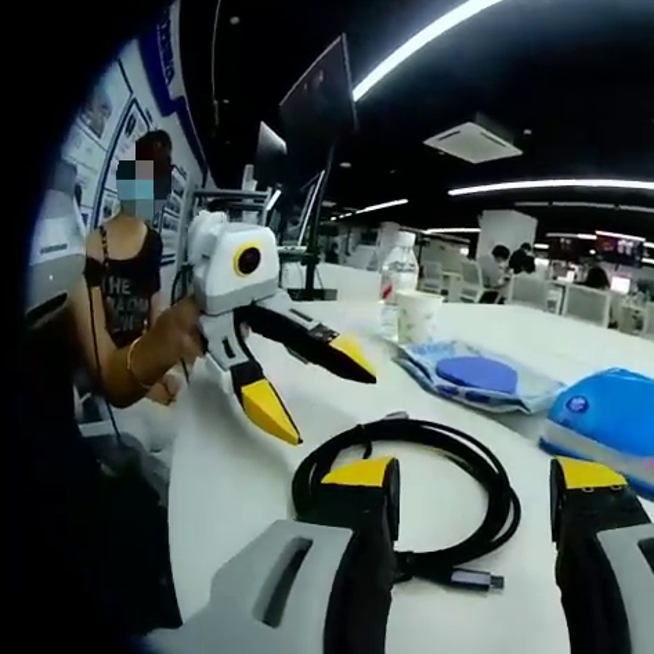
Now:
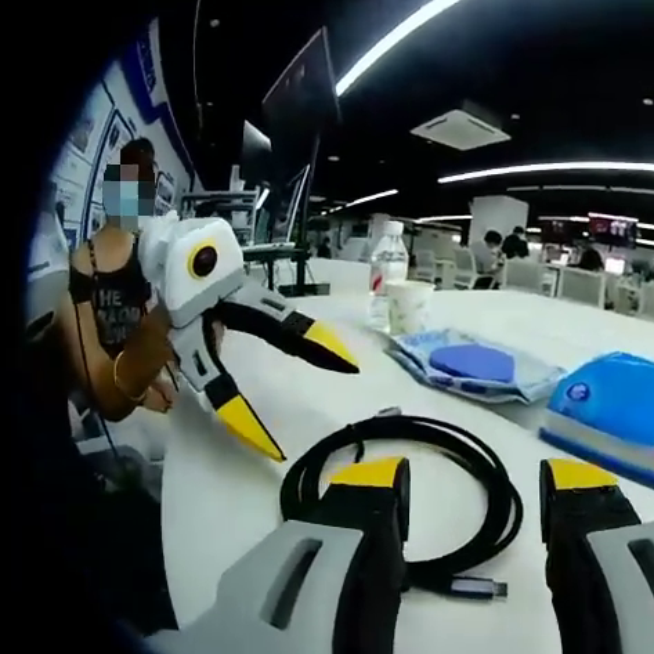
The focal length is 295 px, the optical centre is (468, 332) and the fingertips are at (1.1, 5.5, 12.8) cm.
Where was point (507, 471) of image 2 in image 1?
[507, 475]
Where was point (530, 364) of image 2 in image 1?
[532, 377]
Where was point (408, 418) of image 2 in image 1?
[415, 422]
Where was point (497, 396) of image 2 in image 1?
[500, 406]
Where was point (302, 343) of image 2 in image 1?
[327, 352]
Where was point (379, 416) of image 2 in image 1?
[387, 419]
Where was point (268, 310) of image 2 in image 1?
[298, 319]
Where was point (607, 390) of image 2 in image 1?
[605, 403]
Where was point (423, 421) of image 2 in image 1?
[430, 425]
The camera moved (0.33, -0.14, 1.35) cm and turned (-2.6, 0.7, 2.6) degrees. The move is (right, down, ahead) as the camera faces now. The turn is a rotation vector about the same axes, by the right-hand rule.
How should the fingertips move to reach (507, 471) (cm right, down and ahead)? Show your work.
In image 1: (507, 475)
Lens distortion: too large to triangulate
Estimated depth: about 17.7 cm
Right of the camera: about 2.5 cm
Down from the camera: about 9.2 cm
Offset = (right, down, depth) - fingertips = (2.5, 9.2, 17.7) - (1.1, 5.5, 12.8) = (1.4, 3.7, 4.9) cm
Would the fingertips close on that exact spot? no
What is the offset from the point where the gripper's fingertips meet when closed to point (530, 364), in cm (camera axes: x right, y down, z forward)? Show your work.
In image 1: (532, 377)
Lens distortion: small
Corrected for the turn = (532, 377) rotated by (2.6, -0.7, -2.6) degrees = (530, 360)
Shift in y = 360 - 364 = -4 px, too small to triangulate
Estimated depth: about 32.3 cm
Right of the camera = (x - centre x) * depth / focal length = (530 - 468) * 32.3 / 295 = 6.8 cm
Down from the camera = (y - centre y) * depth / focal length = (364 - 332) * 32.3 / 295 = 3.5 cm
Offset = (right, down, depth) - fingertips = (6.8, 3.5, 32.3) - (1.1, 5.5, 12.8) = (5.7, -2.0, 19.5) cm
Would the fingertips close on that exact spot? no
